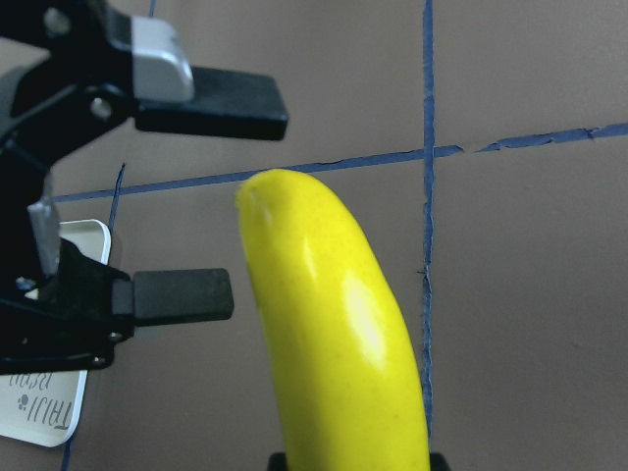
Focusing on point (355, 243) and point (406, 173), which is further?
point (406, 173)

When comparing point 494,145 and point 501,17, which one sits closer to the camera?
point 494,145

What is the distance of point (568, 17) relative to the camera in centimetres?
39.1

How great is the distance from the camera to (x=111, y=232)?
571 mm

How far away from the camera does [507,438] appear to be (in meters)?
0.331

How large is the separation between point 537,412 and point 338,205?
280 millimetres

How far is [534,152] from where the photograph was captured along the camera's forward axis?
14.74 inches

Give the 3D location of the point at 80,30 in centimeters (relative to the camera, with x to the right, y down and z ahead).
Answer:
(-4.7, -4.0, 9.0)

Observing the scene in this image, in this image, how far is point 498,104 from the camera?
1.306 ft

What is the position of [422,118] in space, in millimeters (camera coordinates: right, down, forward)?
(101, -109, 426)

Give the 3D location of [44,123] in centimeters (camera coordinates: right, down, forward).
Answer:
(-5.9, -2.4, 9.9)

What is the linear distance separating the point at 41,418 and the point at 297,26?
551 mm

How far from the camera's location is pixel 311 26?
1.692 feet

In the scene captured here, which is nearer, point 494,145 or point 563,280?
point 563,280

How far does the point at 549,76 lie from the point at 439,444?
317 millimetres

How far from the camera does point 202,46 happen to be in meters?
0.587

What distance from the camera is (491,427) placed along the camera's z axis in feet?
1.105

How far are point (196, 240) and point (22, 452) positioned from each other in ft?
1.094

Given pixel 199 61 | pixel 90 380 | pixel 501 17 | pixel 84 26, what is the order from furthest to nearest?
pixel 199 61, pixel 90 380, pixel 501 17, pixel 84 26

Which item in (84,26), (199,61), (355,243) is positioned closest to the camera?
(84,26)

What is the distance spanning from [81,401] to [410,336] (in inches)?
15.22

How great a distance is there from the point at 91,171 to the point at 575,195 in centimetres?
57.7

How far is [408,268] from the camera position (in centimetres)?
39.5
